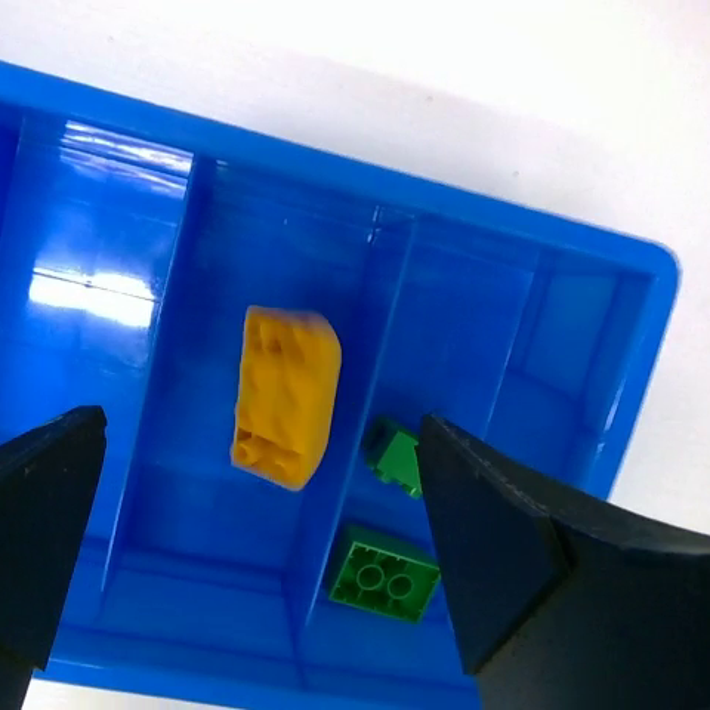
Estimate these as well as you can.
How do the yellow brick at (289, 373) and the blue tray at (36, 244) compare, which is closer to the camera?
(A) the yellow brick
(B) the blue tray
(A)
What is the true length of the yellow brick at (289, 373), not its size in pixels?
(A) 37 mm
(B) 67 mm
(B)
